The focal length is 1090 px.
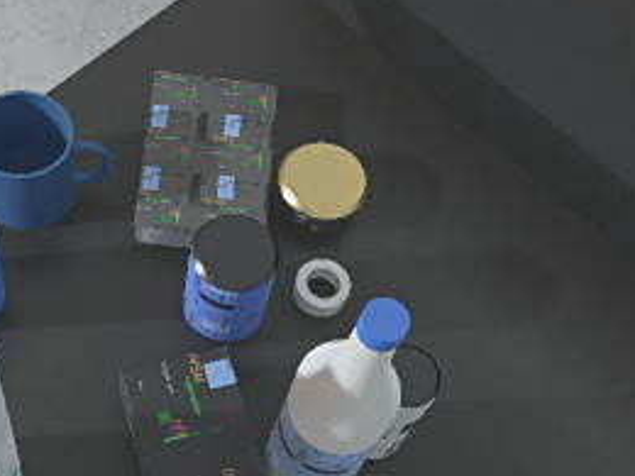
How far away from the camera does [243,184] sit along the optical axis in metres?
1.036

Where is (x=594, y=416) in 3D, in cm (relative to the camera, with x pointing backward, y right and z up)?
(-101.5, 24.8, -16.2)

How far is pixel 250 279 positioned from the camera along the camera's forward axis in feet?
2.949

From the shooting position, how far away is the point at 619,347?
105.5cm

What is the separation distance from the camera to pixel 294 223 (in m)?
1.054

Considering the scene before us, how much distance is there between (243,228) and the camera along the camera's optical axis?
92.2cm

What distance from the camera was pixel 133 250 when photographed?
1.018m

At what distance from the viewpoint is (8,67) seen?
6.765ft

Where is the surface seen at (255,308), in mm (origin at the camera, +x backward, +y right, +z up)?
(-939, -54, -60)

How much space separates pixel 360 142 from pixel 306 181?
0.331 ft

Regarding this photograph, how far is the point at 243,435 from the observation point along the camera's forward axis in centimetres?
89.5
